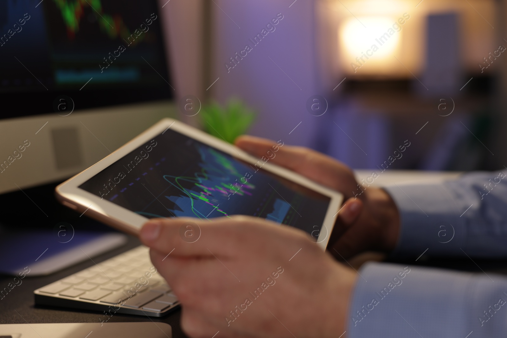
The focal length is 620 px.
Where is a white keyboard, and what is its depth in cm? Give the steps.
Location: (113, 288)
Endpoints: (33, 292), (168, 286)
Size in pixels = √((168 − 33)² + (292 − 286)²) = 135 px
Actual size ≈ 11.9 cm
Distance from the camera = focal length × actual size / size in pixels = 620 × 11.9 / 135 = 54.7 cm
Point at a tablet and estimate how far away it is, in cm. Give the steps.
Location: (196, 183)
Endpoints: (58, 185), (342, 197)
Size in pixels = √((342 − 58)² + (197 − 185)²) = 284 px
Actual size ≈ 26.4 cm
Distance from the camera = focal length × actual size / size in pixels = 620 × 26.4 / 284 = 57.6 cm
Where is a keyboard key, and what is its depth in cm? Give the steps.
Location: (141, 299)
Endpoints: (125, 305), (159, 293)
Size in pixels = √((159 − 125)² + (305 − 293)²) = 36 px
Actual size ≈ 3.1 cm
Distance from the camera = focal length × actual size / size in pixels = 620 × 3.1 / 36 = 53.4 cm
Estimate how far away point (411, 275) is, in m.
0.479
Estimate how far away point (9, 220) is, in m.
0.767
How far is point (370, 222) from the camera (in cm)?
70.9
